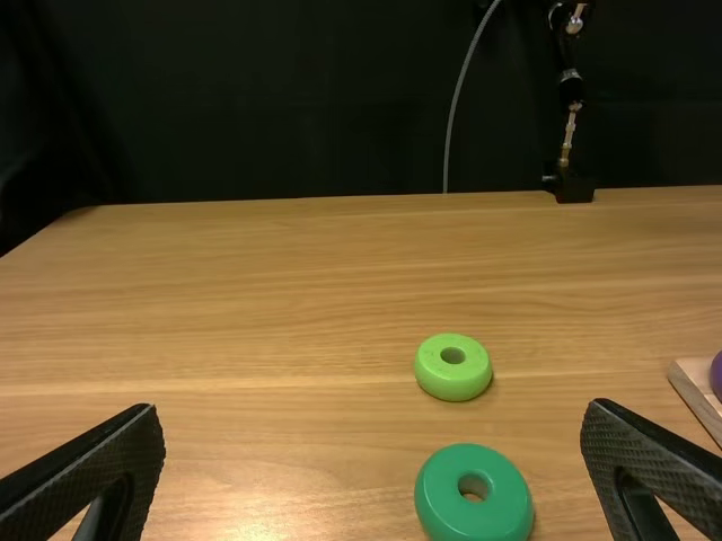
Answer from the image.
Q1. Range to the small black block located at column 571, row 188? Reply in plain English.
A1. 0.561 metres, roughly.

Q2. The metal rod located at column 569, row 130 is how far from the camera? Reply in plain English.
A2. Approximately 0.576 metres.

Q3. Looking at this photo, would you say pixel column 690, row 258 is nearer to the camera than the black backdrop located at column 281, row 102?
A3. yes

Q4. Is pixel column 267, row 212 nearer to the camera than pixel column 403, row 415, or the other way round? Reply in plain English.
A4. Pretty sure it's pixel column 403, row 415.

